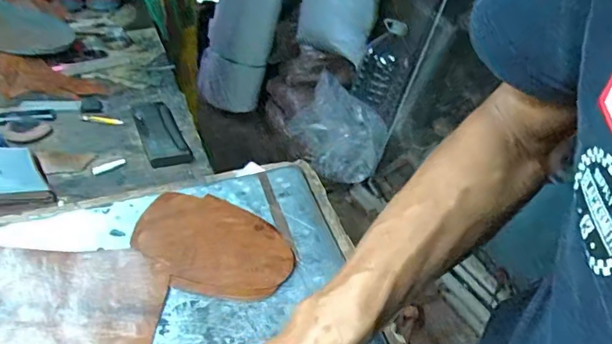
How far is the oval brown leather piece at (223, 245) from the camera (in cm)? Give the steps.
Edges: (138, 220), (288, 277)
Real size ≈ 16.5 cm
Size in pixels = sqrt((288 - 138)^2 + (277 - 220)^2) = 160 px
Focal length ≈ 480 px
Distance from the camera = focal length * real size / size in pixels = 480 * 16.5 / 160 = 49.5 cm
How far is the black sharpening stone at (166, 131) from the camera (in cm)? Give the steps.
Edges: (143, 103), (175, 165)
Real size ≈ 9.9 cm
Size in pixels = sqrt((175 - 143)^2 + (165 - 103)^2) = 70 px
Distance from the camera = focal length * real size / size in pixels = 480 * 9.9 / 70 = 67.9 cm
